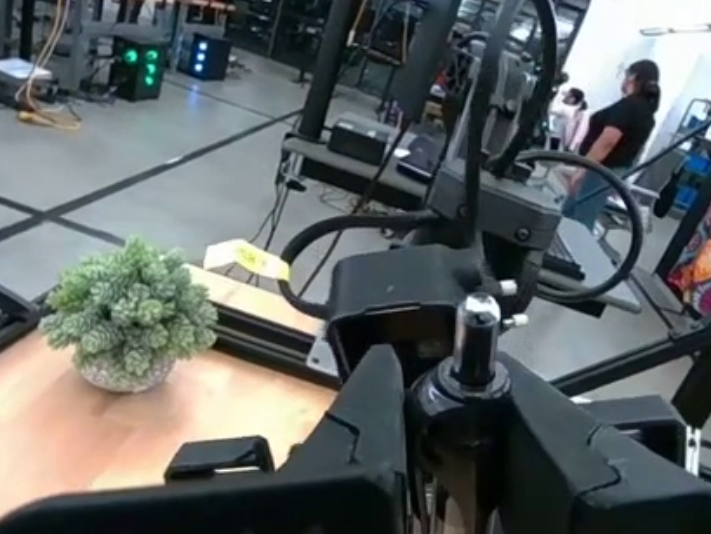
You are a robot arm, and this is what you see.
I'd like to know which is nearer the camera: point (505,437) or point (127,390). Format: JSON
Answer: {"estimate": "point (505,437)"}
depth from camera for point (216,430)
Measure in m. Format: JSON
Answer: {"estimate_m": 0.561}
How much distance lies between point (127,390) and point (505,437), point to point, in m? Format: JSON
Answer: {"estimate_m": 0.548}
